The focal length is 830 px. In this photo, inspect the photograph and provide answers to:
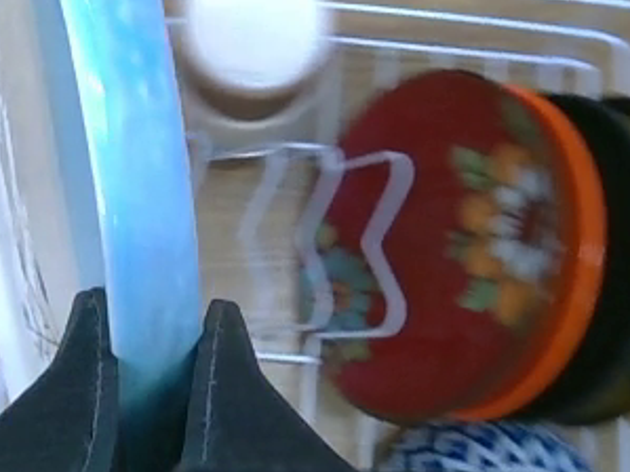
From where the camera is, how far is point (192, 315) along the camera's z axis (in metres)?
0.114

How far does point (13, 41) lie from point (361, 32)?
29.1 centimetres

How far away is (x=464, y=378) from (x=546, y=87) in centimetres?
20.7

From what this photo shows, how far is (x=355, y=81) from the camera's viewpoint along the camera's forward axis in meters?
0.471

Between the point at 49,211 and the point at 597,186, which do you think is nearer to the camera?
the point at 49,211

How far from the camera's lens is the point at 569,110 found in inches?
14.24

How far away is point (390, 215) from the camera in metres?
0.385

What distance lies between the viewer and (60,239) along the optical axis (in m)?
0.207

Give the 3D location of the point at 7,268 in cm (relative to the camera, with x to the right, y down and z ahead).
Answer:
(-9.8, 1.0, 25.3)

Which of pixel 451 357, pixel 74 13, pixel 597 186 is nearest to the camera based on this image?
pixel 74 13

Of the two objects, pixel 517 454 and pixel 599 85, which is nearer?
pixel 517 454

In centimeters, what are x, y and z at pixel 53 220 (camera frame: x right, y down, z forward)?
(-6.9, -0.4, 21.1)

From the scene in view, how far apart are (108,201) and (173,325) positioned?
0.78 inches

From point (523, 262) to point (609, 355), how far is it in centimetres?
4.7

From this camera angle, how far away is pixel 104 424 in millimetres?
89

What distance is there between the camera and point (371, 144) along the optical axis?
396 millimetres

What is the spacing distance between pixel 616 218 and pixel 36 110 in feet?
0.763

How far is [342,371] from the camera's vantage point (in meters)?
0.403

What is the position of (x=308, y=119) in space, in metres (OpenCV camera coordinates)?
(-0.004, -0.065, 0.464)

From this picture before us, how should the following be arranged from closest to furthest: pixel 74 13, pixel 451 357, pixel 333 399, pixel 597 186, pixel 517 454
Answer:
1. pixel 74 13
2. pixel 597 186
3. pixel 451 357
4. pixel 517 454
5. pixel 333 399

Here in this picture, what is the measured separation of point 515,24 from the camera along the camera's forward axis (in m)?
0.492

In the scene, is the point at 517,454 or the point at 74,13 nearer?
the point at 74,13

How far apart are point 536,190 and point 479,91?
5.1cm
